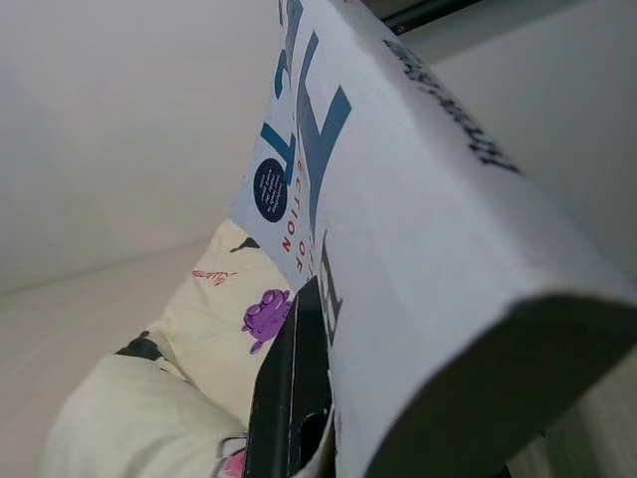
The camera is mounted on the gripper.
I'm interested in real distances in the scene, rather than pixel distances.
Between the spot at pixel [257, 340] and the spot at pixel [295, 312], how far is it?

Around 0.495 metres.

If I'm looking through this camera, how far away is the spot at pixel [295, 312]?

Around 0.079 metres.

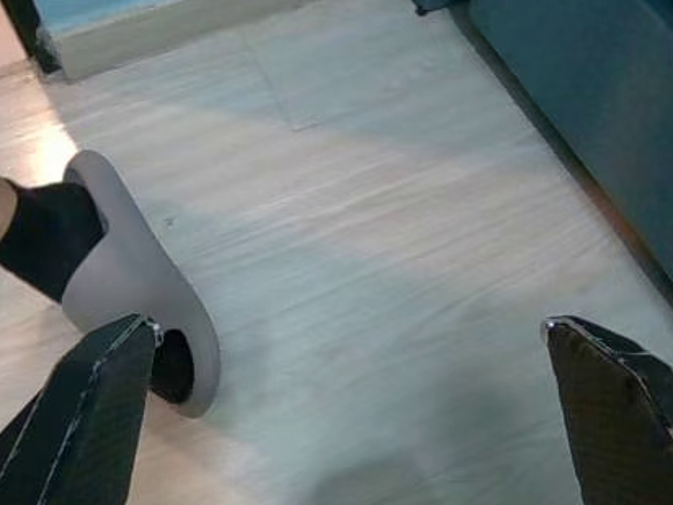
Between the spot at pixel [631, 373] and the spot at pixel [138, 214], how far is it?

Around 0.541 metres.

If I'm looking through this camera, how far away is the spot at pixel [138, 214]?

Around 0.582 metres.

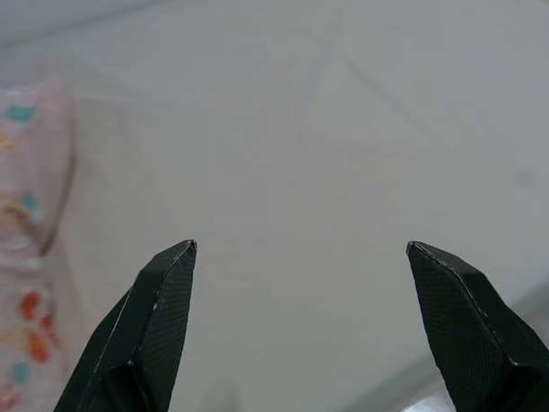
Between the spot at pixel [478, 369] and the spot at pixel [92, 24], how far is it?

Around 0.985 metres.

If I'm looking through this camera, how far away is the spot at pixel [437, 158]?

Around 0.505 metres.

